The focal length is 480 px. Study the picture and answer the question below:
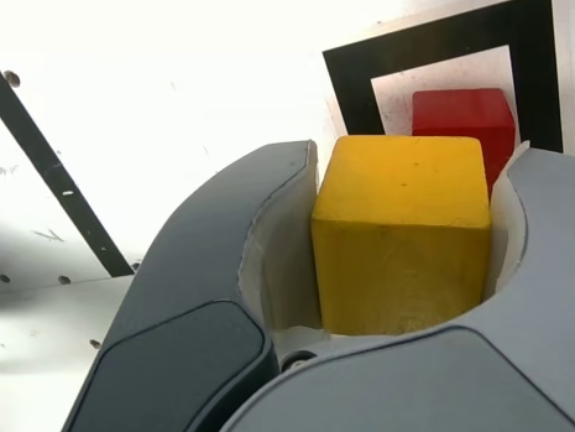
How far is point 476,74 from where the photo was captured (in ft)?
0.68

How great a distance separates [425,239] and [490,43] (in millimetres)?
136

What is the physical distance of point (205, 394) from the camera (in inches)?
2.61

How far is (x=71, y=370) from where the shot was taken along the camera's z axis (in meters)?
0.42

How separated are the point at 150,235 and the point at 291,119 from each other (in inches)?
4.98

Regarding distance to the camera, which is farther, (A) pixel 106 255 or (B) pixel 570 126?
(A) pixel 106 255

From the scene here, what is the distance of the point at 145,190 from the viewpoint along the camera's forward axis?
0.29 m

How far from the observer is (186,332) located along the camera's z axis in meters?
0.07

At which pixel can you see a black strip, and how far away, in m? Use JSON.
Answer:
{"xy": [51, 170], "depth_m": 0.296}

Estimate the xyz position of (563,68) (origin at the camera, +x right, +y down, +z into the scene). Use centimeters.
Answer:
(11.9, -6.4, 19.7)

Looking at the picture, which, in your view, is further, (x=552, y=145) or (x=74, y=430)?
(x=552, y=145)

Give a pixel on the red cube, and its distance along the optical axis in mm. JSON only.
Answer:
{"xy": [460, 119], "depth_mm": 188}

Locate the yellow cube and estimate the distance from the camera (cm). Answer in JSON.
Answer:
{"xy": [402, 234], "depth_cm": 10.5}

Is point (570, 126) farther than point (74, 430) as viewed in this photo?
Yes

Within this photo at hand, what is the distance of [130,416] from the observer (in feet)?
0.22

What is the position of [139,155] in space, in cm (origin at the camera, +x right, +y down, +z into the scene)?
(-8.3, -3.4, 27.5)

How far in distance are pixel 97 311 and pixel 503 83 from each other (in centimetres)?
31.3

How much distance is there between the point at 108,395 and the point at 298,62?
0.605 ft

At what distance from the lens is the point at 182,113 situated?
253 mm

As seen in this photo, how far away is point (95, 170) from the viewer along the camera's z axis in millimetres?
288
